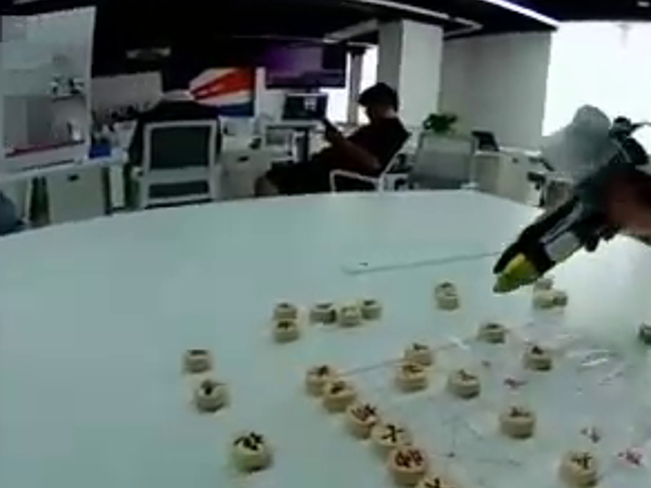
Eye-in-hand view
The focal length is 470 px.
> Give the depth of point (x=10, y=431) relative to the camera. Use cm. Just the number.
28.1
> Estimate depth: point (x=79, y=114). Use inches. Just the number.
132.6
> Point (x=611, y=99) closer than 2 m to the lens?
no
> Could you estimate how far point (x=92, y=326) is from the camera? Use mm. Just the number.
459
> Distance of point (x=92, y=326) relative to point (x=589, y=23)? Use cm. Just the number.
568.9
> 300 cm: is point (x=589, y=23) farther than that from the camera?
yes
